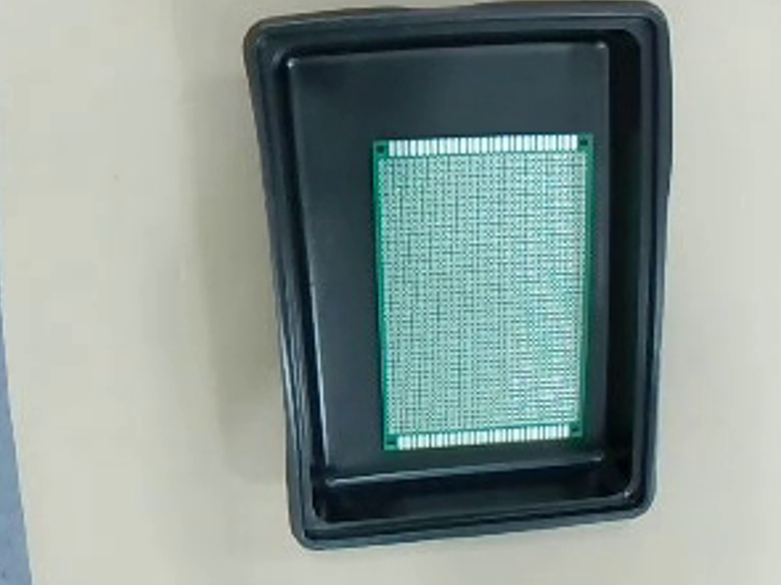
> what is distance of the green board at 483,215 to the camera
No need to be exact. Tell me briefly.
13 in, roughly.
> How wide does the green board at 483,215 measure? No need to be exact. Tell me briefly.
Close to 3 in.
